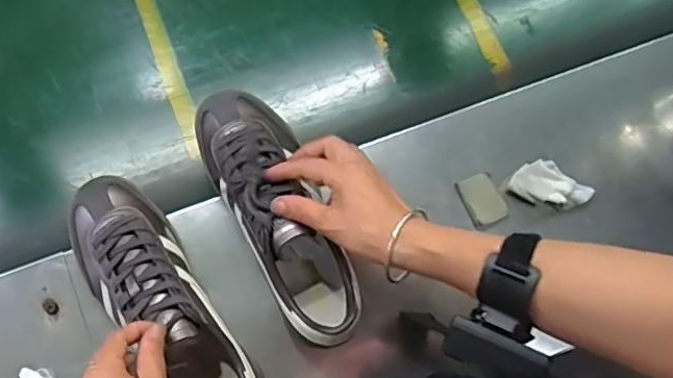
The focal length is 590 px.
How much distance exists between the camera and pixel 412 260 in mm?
437

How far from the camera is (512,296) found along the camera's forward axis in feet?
1.34

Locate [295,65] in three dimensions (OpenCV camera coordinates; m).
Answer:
(-0.049, -0.141, 0.675)

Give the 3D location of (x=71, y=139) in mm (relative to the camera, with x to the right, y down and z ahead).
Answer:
(-293, -55, 626)

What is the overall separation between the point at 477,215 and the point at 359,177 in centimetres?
20.9

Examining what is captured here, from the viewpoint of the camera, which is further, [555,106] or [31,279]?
[555,106]

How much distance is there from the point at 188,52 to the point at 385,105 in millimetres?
234

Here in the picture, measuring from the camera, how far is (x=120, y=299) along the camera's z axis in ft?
1.58

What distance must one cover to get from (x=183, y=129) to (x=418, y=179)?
10.27 inches

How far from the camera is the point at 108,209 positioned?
0.53 m

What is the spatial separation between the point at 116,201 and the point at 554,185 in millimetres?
438

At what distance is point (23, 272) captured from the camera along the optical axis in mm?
561

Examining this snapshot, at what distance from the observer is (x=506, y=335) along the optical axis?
419 mm

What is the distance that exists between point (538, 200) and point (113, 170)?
449 mm

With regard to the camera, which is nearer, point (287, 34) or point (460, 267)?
point (460, 267)

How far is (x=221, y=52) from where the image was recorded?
2.189 ft

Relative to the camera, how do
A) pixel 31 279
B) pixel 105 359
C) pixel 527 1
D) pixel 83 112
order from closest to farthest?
pixel 105 359 < pixel 31 279 < pixel 83 112 < pixel 527 1

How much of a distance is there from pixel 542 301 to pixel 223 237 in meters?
0.32

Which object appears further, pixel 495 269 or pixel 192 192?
pixel 192 192

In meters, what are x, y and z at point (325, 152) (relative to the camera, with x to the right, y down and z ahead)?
(-0.011, -0.031, 0.515)

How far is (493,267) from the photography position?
41.1 centimetres

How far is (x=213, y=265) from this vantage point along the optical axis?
0.59 metres

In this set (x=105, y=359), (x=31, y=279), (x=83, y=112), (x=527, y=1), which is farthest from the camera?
(x=527, y=1)
